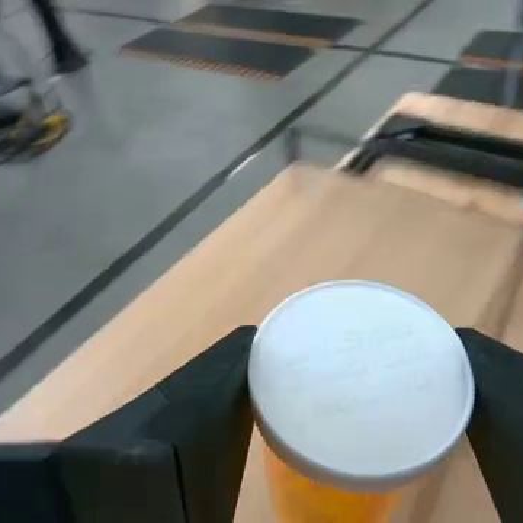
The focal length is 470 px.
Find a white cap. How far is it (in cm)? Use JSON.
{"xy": [359, 365], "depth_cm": 9.3}
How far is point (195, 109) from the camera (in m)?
2.579
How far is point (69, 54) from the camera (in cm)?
309.7
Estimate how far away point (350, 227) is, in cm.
33.5
